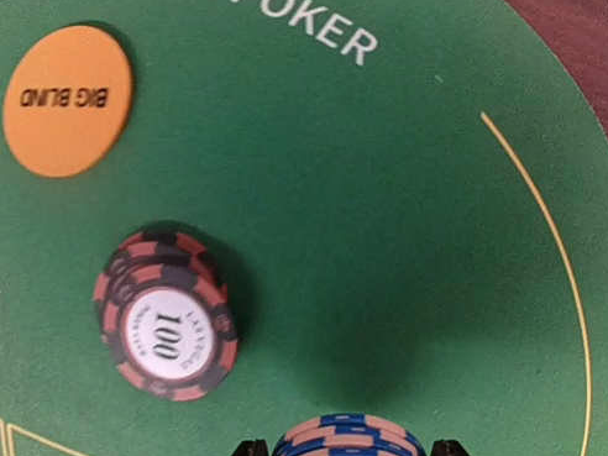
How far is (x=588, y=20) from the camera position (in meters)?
0.118

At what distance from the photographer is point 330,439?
0.268 ft

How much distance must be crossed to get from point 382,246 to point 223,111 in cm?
6.1

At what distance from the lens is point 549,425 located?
12.4 centimetres

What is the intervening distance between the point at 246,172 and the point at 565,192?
0.102 metres

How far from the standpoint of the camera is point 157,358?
11.1cm

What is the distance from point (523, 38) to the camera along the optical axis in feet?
0.385

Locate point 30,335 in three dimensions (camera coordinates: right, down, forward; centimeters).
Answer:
(-9.6, 3.6, 12.1)

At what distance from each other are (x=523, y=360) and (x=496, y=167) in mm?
65

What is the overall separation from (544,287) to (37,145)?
17.2cm

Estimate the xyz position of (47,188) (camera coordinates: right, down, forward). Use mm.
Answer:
(-84, -13, 119)

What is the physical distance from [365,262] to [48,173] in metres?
0.104

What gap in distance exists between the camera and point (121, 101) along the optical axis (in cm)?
11.6

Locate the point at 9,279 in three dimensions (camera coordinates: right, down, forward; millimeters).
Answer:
(-103, 17, 120)

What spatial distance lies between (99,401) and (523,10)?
0.647 feet

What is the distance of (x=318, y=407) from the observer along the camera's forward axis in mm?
123

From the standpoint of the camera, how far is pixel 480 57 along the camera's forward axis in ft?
0.386

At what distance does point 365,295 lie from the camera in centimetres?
12.1
